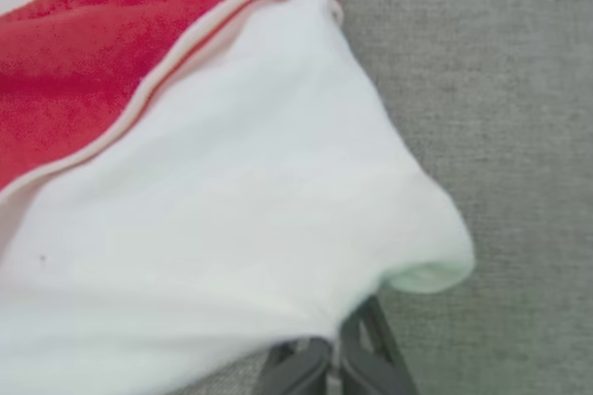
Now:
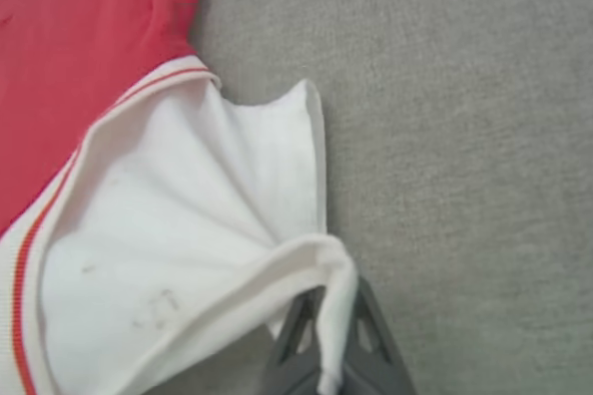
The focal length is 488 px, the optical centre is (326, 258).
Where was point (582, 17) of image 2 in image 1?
[488, 195]
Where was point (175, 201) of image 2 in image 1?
out of view
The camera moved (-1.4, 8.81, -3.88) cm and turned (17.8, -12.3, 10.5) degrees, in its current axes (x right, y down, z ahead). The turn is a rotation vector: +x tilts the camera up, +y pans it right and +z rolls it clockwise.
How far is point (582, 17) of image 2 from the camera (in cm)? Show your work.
Match in image 1: (488, 195)
Lens distortion: small
Without the rotation = (488, 195) rotated by (-17.8, 12.3, -10.5) degrees = (613, 307)
Parallax in y = 307 − 17 = 290 px
Pixels from centre = 307 − 258 = 49 px
Depth = (focal length × move down − pixels from centre × move ahead) ÷ parallax = (488 × 8.81 − 49 × (-3.88)) ÷ 290 = (4299.28 − (-190.12)) ÷ 290 = 4489.4 ÷ 290 = 15.5 cm
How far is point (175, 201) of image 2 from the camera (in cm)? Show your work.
Match in image 1: out of view, so can't triangulate
Depth by eye ≈ 15.7 cm
